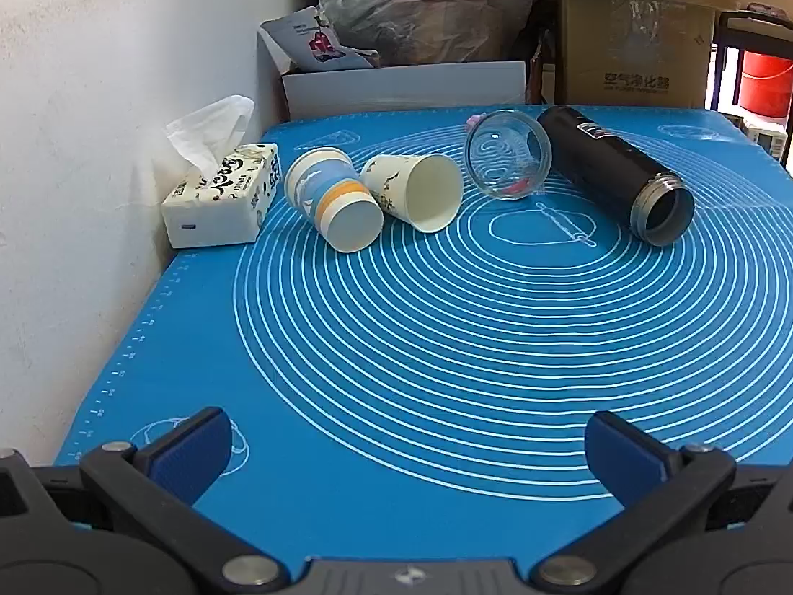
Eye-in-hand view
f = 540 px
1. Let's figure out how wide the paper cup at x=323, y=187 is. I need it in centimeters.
5
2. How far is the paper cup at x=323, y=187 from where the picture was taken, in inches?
18
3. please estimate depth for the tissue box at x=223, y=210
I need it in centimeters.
47
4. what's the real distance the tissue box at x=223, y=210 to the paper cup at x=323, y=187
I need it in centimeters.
10
